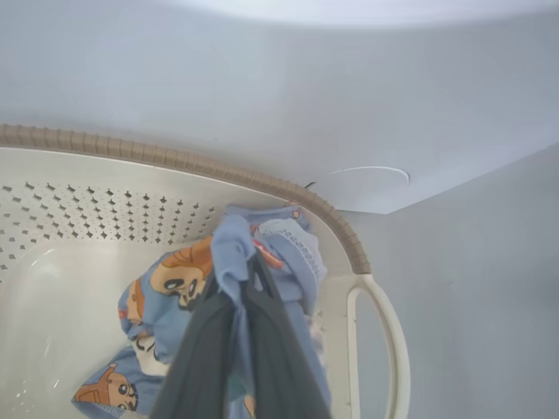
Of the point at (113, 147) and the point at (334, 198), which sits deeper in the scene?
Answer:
point at (334, 198)
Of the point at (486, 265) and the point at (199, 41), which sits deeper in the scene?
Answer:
point at (486, 265)
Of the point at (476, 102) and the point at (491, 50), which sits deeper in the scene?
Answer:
point at (476, 102)
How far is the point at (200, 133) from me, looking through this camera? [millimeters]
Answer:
156
